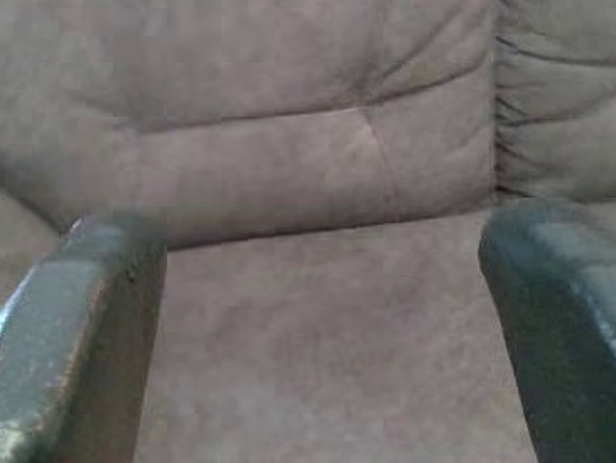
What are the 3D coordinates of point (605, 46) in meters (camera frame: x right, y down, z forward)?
(0.282, -0.176, 0.656)

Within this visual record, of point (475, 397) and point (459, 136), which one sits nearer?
point (475, 397)

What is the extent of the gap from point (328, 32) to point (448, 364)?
1.037ft

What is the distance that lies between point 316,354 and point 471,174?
0.274 meters

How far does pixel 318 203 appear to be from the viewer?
25.95 inches

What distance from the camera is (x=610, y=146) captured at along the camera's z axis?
0.678 meters

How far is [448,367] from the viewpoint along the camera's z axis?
0.497m

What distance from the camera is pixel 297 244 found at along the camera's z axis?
65.1 centimetres

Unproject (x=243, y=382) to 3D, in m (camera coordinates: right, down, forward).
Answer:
(-0.046, 0.107, 0.497)

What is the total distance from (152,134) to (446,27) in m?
0.294

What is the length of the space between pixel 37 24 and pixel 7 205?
0.167 metres

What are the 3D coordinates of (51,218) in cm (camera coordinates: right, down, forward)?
(-24.2, -1.2, 64.0)

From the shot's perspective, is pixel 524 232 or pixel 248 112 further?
pixel 248 112

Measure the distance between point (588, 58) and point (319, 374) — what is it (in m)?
0.407

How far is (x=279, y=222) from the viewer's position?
2.168 ft

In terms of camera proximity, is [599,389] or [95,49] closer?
[599,389]

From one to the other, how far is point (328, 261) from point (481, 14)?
27.7 centimetres

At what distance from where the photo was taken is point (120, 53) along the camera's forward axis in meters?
0.607

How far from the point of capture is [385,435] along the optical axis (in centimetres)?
44.8

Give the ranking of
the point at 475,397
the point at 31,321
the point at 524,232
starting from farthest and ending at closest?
the point at 475,397 > the point at 524,232 > the point at 31,321

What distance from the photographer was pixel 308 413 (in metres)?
0.467

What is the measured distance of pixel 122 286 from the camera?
75mm

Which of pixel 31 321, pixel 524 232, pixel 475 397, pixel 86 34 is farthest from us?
pixel 86 34
